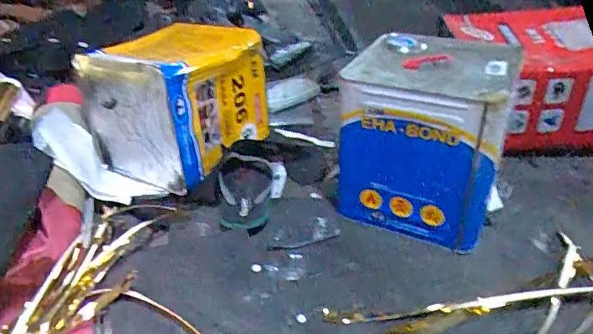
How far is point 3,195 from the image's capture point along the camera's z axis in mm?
702

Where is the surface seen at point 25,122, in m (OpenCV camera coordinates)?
(-0.529, -0.088, 0.902)

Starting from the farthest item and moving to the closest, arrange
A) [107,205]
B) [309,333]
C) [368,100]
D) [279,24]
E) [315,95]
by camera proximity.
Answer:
[279,24] > [315,95] > [107,205] > [368,100] > [309,333]

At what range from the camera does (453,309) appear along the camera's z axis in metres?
0.644

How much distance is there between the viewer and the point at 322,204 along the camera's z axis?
0.826 metres

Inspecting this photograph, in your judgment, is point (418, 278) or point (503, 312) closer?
point (503, 312)

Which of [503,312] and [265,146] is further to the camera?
[265,146]

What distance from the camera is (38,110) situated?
2.863 ft

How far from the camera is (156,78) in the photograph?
735 millimetres

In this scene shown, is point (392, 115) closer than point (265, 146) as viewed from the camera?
Yes

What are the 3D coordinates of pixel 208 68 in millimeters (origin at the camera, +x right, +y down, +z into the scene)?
(-146, -163, 775)

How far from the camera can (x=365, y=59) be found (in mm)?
709

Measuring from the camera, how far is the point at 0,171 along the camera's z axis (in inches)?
27.81

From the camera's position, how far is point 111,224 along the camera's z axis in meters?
0.747

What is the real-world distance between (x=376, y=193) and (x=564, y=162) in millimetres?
412

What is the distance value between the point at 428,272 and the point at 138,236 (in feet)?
1.508

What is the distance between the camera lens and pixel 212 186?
82.4 centimetres

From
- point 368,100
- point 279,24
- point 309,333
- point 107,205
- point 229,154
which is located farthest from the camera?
point 279,24

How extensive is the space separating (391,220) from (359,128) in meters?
0.159

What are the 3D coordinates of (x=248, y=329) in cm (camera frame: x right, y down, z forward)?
(-6.4, 21.6, 62.5)

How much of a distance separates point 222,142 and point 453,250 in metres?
0.440

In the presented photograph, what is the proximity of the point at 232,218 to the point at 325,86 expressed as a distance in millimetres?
530

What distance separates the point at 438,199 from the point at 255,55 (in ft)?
1.395
